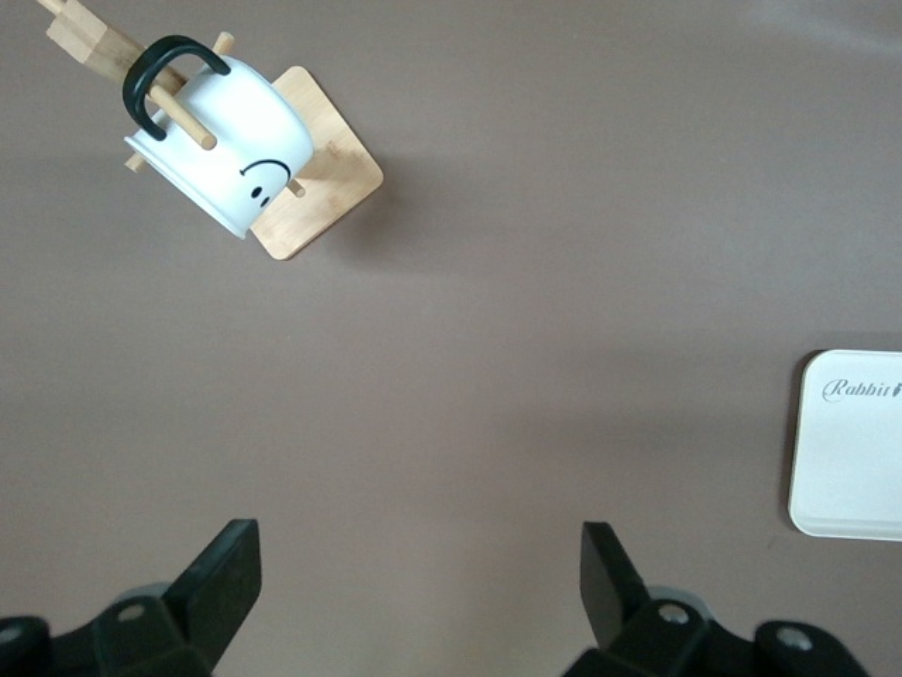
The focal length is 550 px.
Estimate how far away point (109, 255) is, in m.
0.650
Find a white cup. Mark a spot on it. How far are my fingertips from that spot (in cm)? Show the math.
Where the fingertips would meet: at (421, 551), depth ≈ 16.4 cm
White cup: at (233, 179), depth ≈ 35.0 cm
Ahead = object depth - fingertip depth = 35.0 - 16.4 = 18.6 cm
Right of the fingertips ≈ -13.3 cm
Down from the fingertips ≈ -16.8 cm
Total distance = sqrt(ahead^2 + right^2 + down^2) = sqrt(18.6^2 + (-13.3)^2 + (-16.8)^2) = 28.4 cm
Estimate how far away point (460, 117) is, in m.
0.615
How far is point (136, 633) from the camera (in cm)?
9.8
